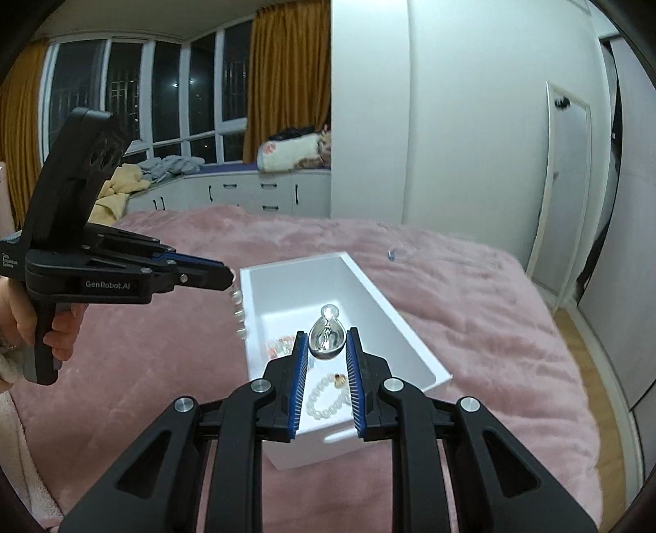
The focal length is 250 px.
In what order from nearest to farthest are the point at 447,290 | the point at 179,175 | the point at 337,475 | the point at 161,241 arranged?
the point at 337,475
the point at 447,290
the point at 161,241
the point at 179,175

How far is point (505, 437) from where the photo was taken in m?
0.048

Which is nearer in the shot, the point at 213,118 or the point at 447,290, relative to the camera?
the point at 447,290

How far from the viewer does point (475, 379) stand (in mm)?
283

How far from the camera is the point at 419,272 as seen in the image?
52.3 centimetres

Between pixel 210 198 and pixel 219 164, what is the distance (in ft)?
2.430

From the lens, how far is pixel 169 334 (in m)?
0.371

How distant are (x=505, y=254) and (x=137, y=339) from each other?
2.965 ft

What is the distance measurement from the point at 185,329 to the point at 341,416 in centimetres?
30.2

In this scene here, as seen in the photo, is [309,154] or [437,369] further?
[309,154]

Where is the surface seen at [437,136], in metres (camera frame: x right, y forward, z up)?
(0.536, 1.019, 0.666)

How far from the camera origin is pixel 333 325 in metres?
0.121

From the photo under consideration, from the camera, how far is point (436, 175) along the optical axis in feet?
3.675

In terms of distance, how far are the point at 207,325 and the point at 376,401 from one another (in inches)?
15.76

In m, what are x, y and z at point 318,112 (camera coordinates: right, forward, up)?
(-0.071, 1.696, 1.258)

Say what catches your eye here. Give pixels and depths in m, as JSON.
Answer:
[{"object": "silver teardrop earring", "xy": [327, 338], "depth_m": 0.116}]

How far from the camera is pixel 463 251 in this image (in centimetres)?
62.1

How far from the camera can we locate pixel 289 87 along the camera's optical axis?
1.732 m
